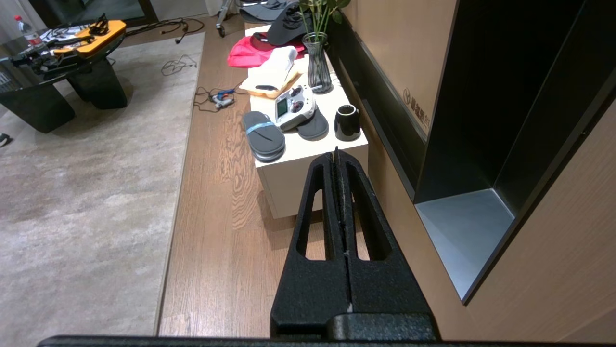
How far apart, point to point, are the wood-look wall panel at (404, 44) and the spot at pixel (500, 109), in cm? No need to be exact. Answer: 27
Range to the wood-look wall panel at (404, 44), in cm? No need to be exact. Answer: 75
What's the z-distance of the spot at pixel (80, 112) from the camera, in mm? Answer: 2130
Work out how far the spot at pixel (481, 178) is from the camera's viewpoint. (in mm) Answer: 852
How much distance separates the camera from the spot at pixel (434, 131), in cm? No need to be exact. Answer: 70
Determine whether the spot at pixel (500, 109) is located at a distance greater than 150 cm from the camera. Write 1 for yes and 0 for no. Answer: 0
